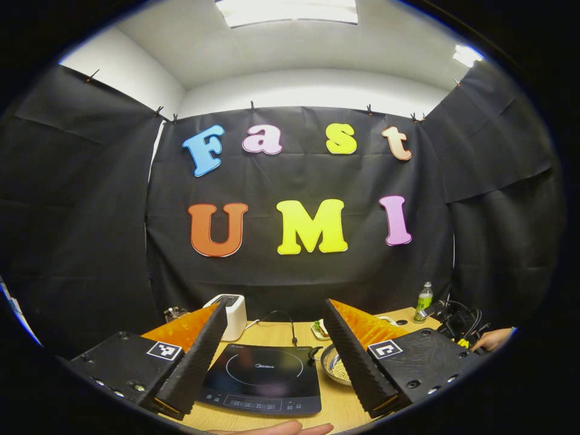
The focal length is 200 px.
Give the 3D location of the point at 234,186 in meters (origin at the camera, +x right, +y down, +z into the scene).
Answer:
(-0.282, -0.183, 0.951)

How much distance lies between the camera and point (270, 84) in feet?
5.36

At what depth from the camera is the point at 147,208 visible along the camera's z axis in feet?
2.73

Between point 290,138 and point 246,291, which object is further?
point 290,138

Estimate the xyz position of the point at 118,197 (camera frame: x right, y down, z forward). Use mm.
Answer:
(-825, -114, 656)

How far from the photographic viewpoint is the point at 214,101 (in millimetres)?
1599

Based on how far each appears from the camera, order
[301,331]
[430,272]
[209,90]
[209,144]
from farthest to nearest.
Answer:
[209,90] → [209,144] → [430,272] → [301,331]

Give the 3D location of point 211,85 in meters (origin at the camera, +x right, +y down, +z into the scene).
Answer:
(-0.952, -1.901, 1.728)

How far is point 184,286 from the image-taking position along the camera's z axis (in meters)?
0.80

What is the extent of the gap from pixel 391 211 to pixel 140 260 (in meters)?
1.32

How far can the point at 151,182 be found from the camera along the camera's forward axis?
0.87 meters

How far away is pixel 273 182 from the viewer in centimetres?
98.2

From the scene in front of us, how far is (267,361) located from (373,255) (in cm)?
72.3

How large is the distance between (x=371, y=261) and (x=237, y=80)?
2.52 meters

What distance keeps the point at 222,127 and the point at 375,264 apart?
48.63 inches

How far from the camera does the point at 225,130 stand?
1.02 m

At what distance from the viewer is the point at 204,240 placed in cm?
86.0

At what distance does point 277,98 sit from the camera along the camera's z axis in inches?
59.21

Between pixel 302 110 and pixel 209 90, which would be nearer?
pixel 302 110

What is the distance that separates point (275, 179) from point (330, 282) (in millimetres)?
649

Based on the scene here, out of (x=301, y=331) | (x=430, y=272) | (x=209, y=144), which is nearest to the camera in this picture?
(x=301, y=331)

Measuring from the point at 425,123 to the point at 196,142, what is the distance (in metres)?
1.68

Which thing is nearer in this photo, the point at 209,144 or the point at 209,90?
the point at 209,144
